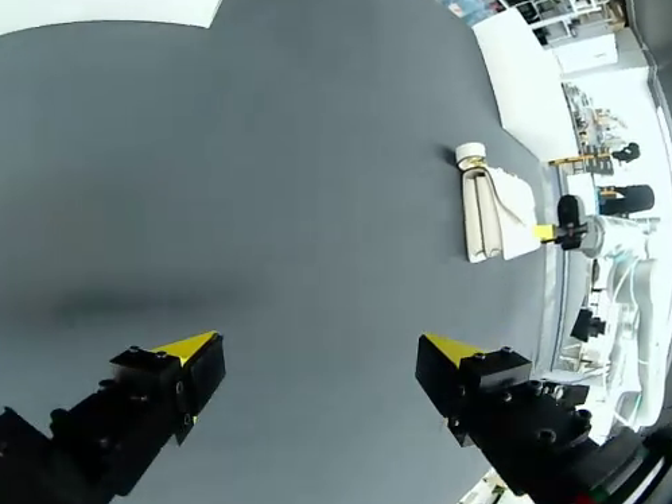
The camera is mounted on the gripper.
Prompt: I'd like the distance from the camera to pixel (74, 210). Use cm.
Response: 13.4cm

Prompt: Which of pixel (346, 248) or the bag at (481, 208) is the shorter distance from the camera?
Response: Pixel (346, 248)

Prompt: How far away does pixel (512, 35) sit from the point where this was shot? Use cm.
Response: 43.3cm

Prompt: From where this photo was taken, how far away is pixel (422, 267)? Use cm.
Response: 33.2cm

